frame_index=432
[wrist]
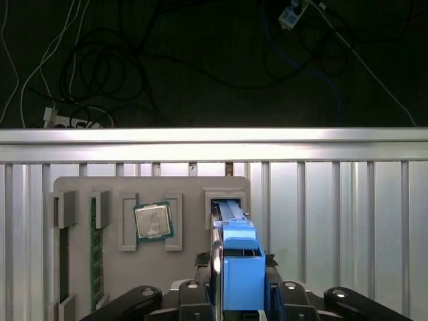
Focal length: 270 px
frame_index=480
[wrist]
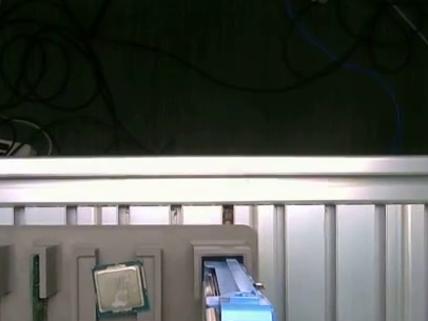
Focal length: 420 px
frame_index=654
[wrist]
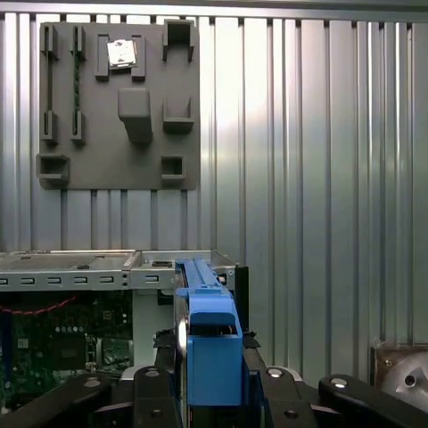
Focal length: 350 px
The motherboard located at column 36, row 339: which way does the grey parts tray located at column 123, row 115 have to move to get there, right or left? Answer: left
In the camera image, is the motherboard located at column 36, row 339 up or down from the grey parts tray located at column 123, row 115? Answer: down
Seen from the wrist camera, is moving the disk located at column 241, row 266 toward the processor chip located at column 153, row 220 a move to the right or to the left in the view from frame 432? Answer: left
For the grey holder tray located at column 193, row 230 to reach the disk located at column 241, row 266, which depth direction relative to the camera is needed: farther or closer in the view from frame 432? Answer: closer
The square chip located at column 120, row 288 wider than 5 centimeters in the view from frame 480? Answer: nope
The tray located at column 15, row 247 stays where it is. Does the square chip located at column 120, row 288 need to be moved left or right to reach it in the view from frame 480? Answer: left
